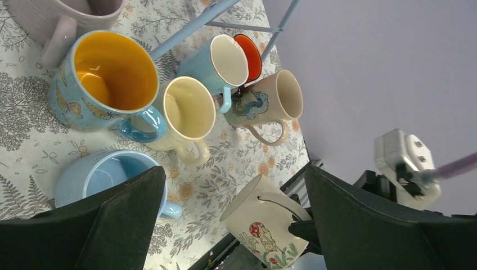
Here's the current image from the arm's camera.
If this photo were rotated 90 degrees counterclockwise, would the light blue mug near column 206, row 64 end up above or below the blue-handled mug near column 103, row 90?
above
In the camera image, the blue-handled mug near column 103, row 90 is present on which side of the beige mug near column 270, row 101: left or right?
left
